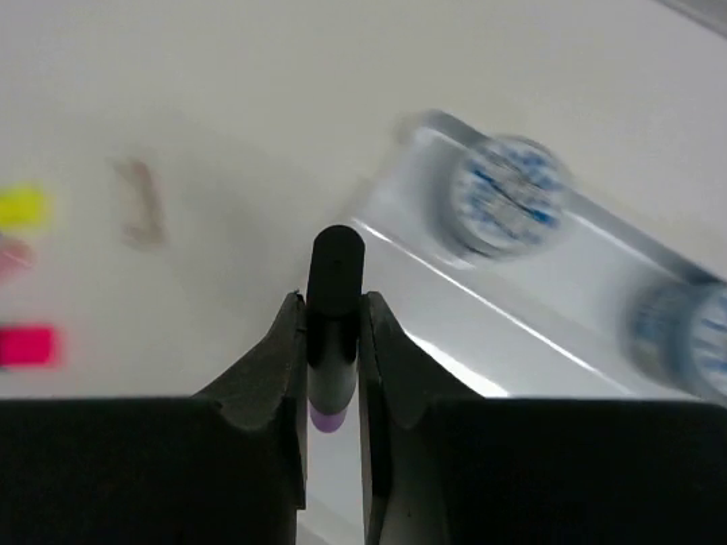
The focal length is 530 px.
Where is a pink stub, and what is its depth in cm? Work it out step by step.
Position in the image: (30, 346)
Endpoints: (23, 327), (24, 366)
Size in the image = sqrt((24 - 23)^2 + (366 - 327)^2) = 39 px
Actual size ≈ 2.5 cm
Distance from the camera = focal length * actual size / size in the image = 530 * 2.5 / 39 = 34.0 cm
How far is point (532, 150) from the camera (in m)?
0.280
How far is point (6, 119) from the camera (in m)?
0.370
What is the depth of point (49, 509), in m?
0.030
